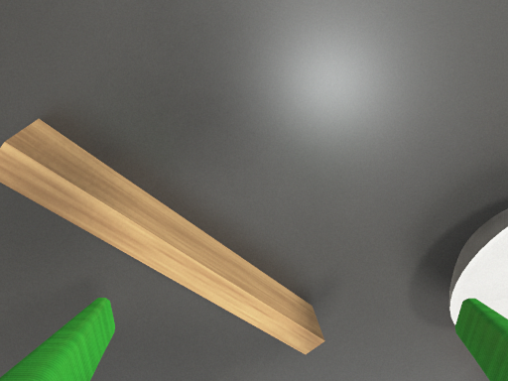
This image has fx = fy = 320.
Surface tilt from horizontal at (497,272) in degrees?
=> ~0 degrees
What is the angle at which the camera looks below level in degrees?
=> ~59 degrees
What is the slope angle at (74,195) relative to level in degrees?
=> ~0 degrees
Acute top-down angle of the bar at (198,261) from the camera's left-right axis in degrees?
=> ~46 degrees
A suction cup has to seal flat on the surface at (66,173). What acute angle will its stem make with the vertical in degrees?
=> ~89 degrees
